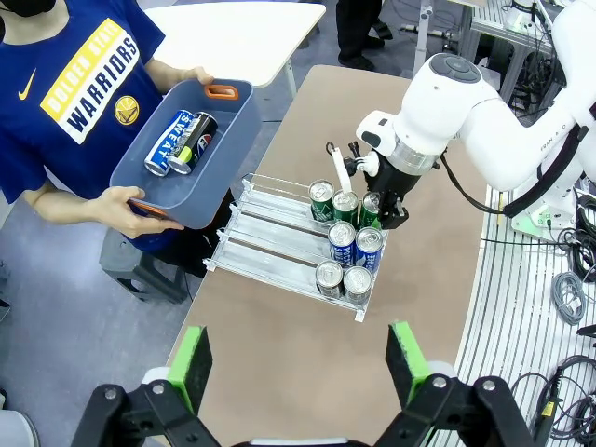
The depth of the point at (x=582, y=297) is 69.8 centimetres.
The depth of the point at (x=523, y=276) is 78.3 centimetres.
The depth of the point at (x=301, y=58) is 242.0 centimetres.
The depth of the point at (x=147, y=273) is 142.1 centimetres.
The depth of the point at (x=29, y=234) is 208.5 centimetres.
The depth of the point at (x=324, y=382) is 63.8 centimetres.
